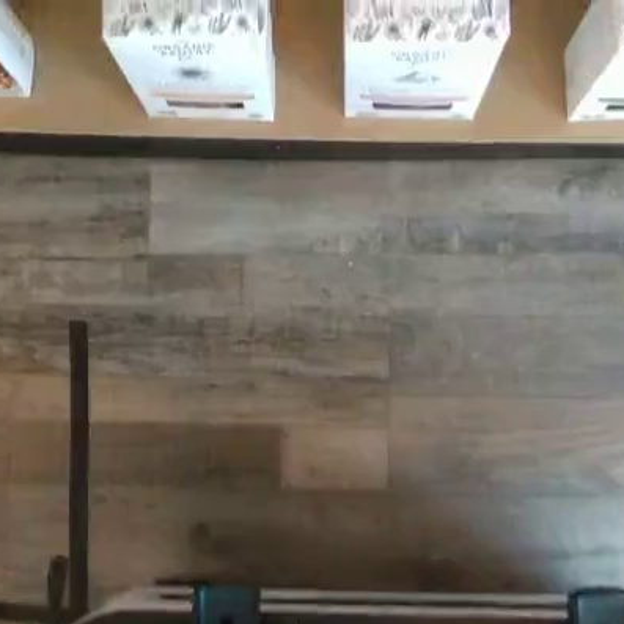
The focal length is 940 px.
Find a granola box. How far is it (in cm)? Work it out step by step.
Pixel: (422, 58)
Edges: (345, 59), (497, 59)
Apparent size = 497 - 345 = 152 px
True size ≈ 11.7 cm
Distance from the camera = focal length · true size / apparent size = 940 · 11.7 / 152 = 72.4 cm
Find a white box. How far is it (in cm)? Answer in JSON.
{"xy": [195, 58], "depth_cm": 75.6}
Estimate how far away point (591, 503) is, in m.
0.927
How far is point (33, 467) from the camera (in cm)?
96.5
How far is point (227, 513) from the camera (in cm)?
95.0
